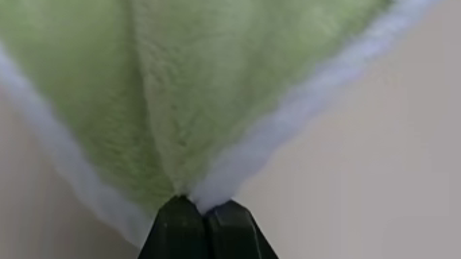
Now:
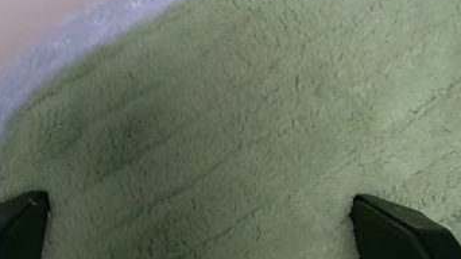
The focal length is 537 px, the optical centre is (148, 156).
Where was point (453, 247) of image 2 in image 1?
on the gripper
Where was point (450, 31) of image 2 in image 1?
out of view
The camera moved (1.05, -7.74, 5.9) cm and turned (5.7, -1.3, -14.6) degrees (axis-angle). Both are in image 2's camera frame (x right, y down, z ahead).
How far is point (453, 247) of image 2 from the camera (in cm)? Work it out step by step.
Match in image 1: it moves with the camera, so can't triangulate
Depth by eye ~ 9.1 cm
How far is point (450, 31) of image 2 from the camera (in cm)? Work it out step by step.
Match in image 1: out of view, so can't triangulate
Depth by eye ~ 13.2 cm
